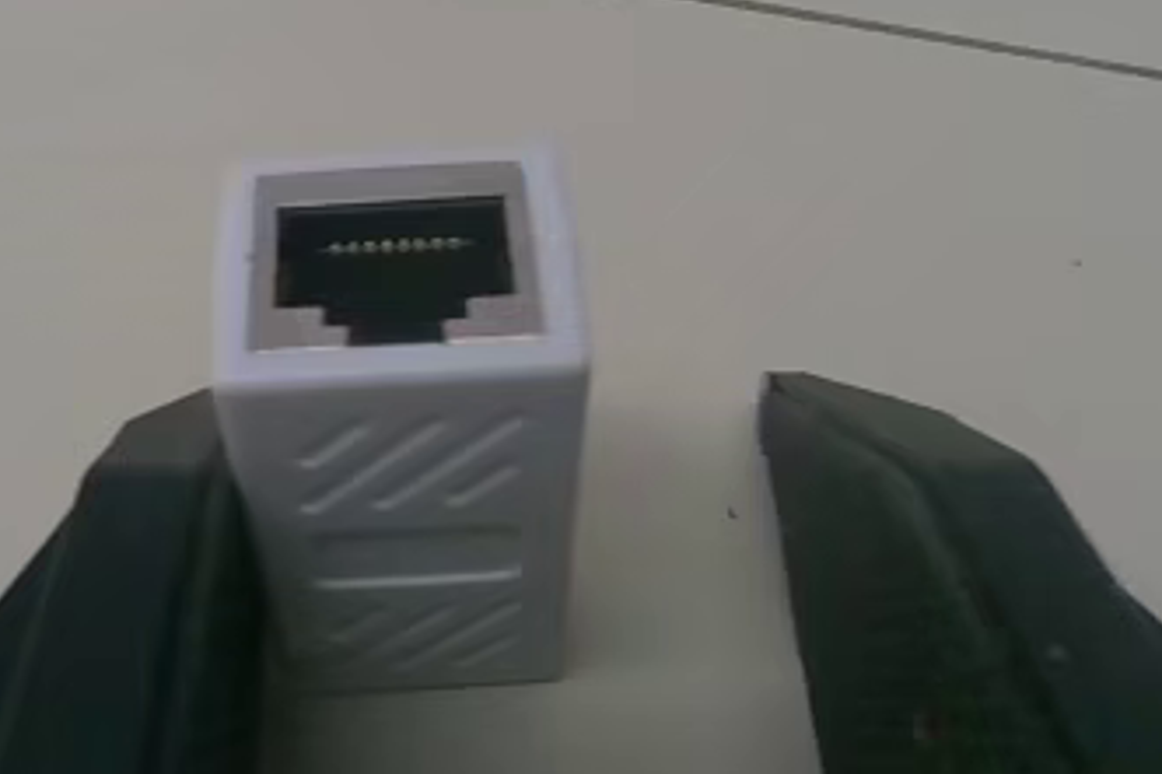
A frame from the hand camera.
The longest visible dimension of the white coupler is 0.035 meters.
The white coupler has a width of 0.020 meters.
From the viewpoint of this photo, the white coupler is 0.077 meters away.
